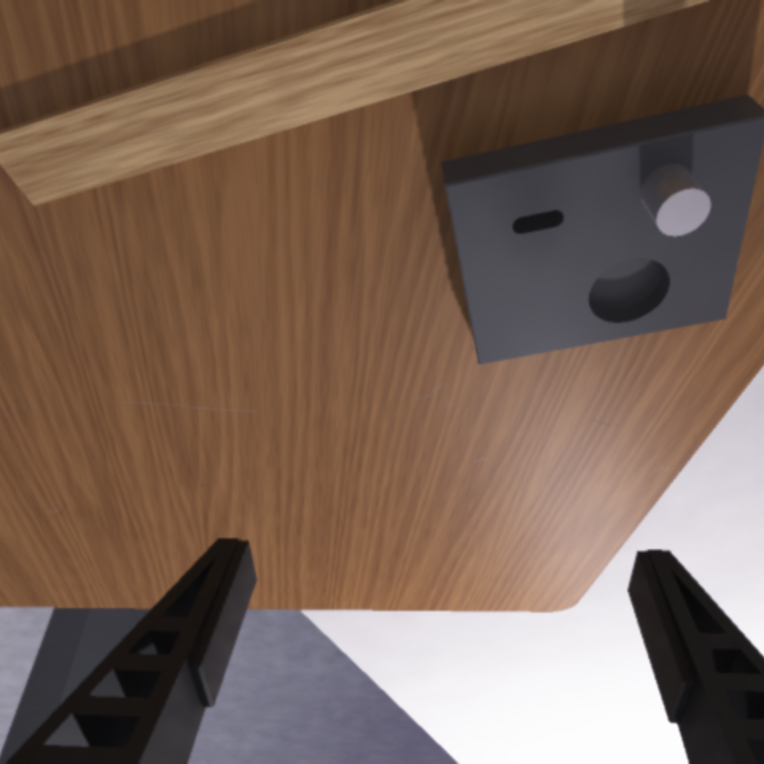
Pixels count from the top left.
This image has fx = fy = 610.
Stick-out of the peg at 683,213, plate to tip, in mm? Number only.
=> 11
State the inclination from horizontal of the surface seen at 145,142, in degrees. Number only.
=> 0
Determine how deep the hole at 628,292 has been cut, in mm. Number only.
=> 5
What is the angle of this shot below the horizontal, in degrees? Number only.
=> 44
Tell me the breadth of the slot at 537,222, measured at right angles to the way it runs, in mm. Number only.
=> 5
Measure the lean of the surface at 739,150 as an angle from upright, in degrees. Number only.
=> 90
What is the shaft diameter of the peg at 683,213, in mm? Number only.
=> 11
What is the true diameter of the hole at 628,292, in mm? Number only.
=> 21
